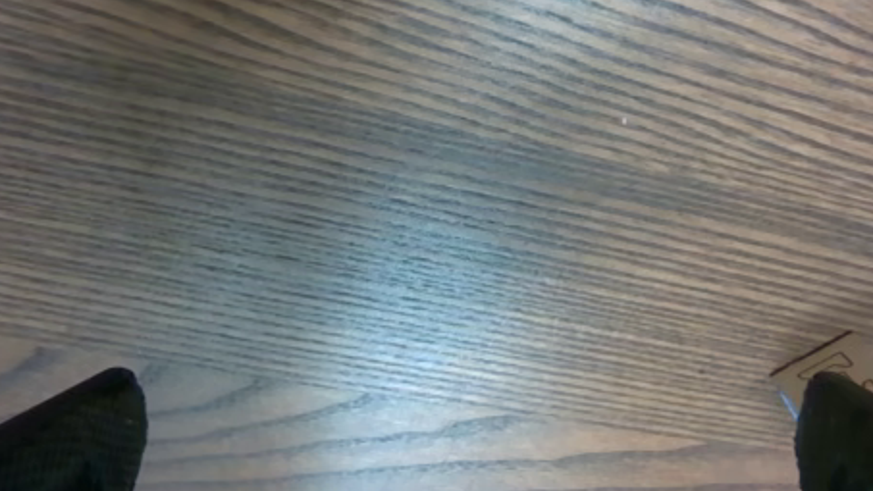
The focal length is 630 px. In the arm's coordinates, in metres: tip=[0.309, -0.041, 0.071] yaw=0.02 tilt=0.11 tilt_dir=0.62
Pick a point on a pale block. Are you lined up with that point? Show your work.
Pale block: pixel (843, 357)
Where the gripper would land: (434, 193)
Offset right in the image ≈ 0.129 m
Offset up in the image ≈ -0.058 m
Image right, in the arm's axes = (cos(yaw), sin(yaw)) = (cos(0.02), sin(0.02)) = (1.000, 0.020)
Image up, in the arm's axes = (-sin(yaw), cos(yaw)) = (-0.020, 1.000)
Move = offset right × image right + offset up × image up = 0.129 × (1.000, 0.020) + (-0.058) × (-0.020, 1.000) = (0.130, -0.055) m
Target = tip + move = (0.309, -0.041) + (0.130, -0.055) = (0.439, -0.096) m
Distance to move = √(0.130² + (-0.055)²) = 0.141 m
Lined up (within 0.02 m)? 0.141 ≥ 0.02, so no
